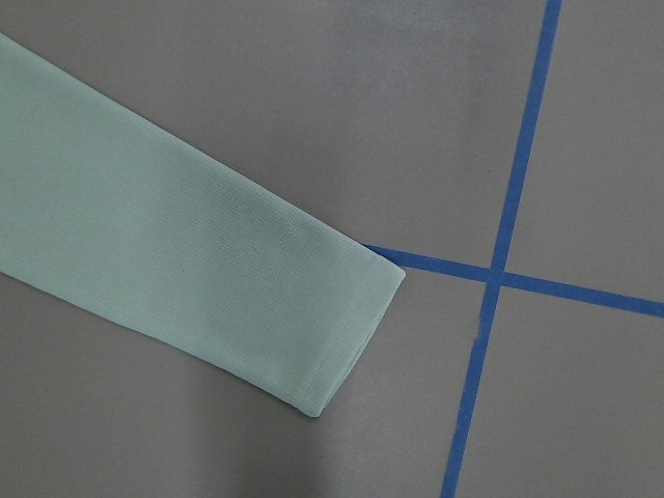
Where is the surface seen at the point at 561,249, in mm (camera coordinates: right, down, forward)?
(159, 1, 335)

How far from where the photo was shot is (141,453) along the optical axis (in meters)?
0.352

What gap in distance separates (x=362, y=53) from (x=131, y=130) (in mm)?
174

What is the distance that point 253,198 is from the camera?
0.343 meters

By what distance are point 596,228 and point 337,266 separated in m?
0.182

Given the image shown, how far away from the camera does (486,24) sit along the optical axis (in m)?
0.333

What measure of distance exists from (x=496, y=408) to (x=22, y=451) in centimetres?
35.0

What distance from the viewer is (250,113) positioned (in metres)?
0.342

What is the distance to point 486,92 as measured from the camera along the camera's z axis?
1.096 feet

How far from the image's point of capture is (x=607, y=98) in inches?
13.02

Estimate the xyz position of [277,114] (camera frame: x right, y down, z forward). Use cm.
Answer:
(-4.0, -9.4, 34.1)

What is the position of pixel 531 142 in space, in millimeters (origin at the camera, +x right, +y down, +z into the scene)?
(138, -73, 334)

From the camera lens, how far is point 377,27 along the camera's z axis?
33.6cm

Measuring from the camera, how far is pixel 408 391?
13.48 inches

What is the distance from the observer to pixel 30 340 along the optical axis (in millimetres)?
353

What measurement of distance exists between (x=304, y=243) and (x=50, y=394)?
0.220 m

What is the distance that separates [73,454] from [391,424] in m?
0.236

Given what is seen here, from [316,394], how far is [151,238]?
0.164 meters
